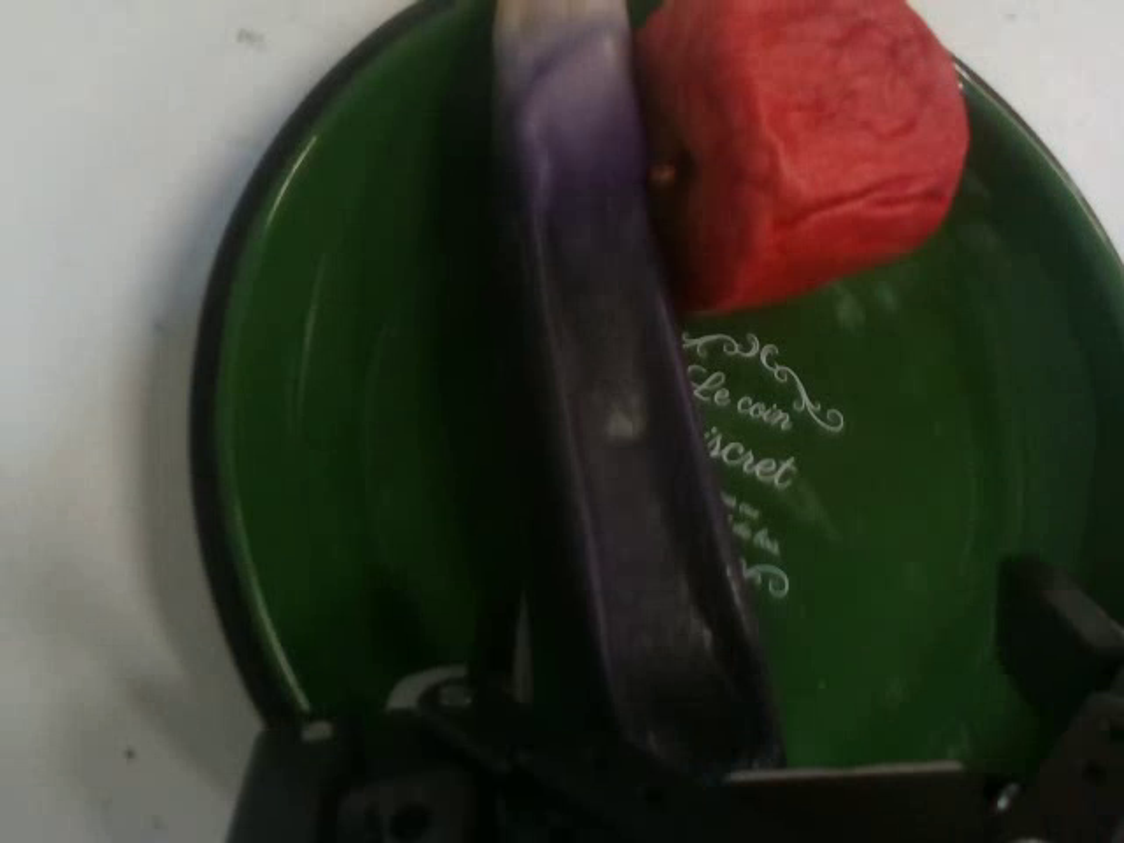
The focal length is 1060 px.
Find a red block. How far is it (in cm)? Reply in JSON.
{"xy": [798, 141], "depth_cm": 20.4}
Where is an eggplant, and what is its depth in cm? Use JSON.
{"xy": [605, 457], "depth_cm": 18.3}
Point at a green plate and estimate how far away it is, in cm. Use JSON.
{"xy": [336, 457], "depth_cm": 21.9}
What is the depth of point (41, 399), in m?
0.21
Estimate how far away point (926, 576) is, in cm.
26.4
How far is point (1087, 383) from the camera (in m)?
0.28
